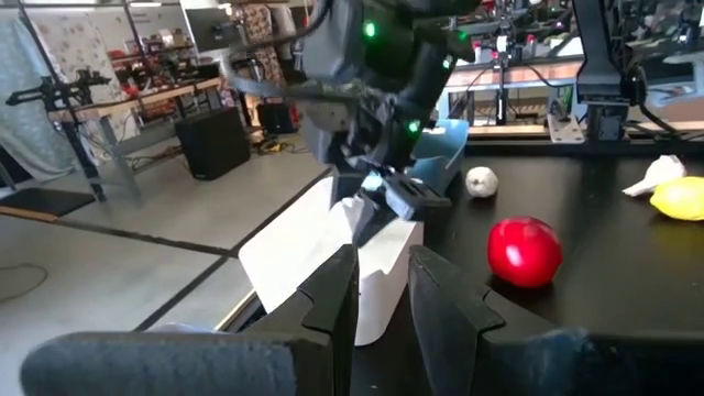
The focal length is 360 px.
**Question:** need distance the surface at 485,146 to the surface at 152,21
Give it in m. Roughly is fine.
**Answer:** about 4.6 m

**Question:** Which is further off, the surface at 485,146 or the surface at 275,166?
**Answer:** the surface at 275,166

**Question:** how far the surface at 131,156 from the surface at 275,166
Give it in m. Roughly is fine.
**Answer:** about 1.4 m

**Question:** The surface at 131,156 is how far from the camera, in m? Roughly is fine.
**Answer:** about 3.4 m

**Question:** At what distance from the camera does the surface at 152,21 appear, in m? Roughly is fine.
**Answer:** about 4.0 m

